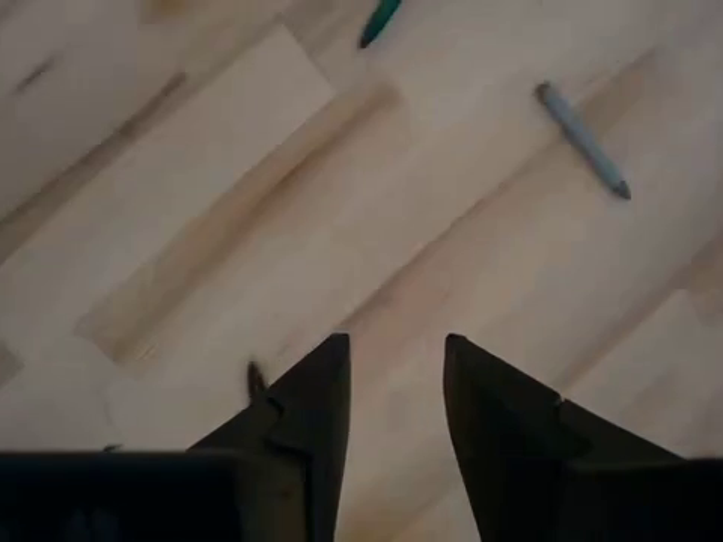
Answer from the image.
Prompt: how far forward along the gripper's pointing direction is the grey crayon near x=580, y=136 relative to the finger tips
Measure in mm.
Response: Looks like 186 millimeters.

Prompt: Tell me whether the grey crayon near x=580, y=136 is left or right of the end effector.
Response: Right, that's it.

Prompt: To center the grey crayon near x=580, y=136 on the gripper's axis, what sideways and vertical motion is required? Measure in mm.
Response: Go 114 millimeters to the right and 36 millimeters up.

